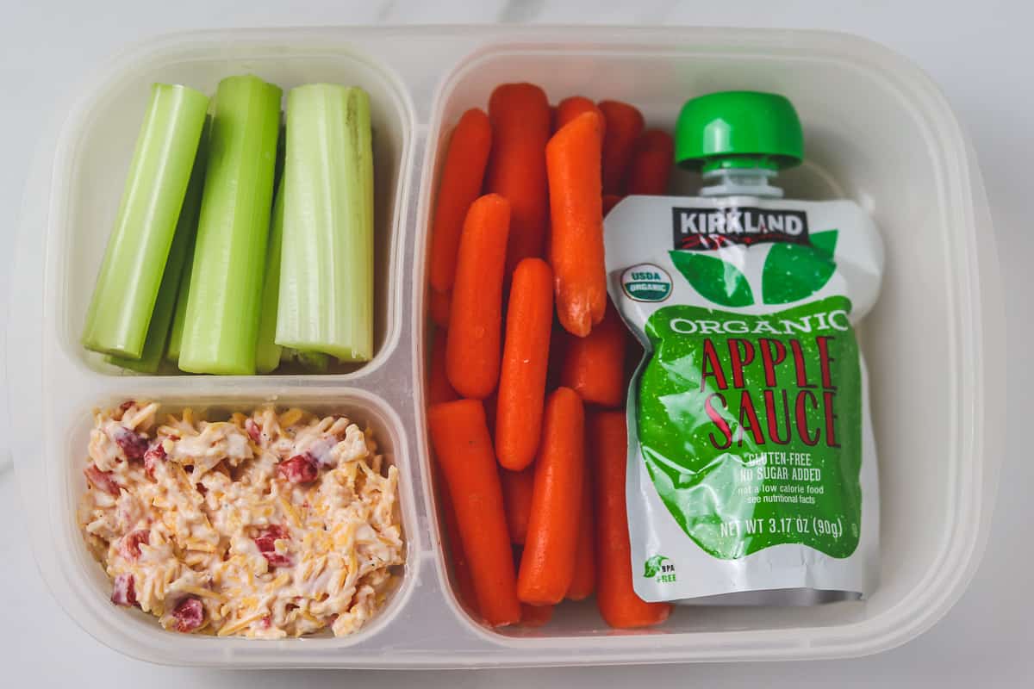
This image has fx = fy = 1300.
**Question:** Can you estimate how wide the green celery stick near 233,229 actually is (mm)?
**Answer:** 18

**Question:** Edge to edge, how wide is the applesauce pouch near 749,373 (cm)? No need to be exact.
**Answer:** 6

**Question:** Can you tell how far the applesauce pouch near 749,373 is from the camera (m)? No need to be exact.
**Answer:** 0.33

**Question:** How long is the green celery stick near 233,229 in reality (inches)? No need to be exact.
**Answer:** 3

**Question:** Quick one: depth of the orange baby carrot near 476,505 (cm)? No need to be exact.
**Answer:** 33

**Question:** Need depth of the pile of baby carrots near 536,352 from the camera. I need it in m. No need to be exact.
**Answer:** 0.33

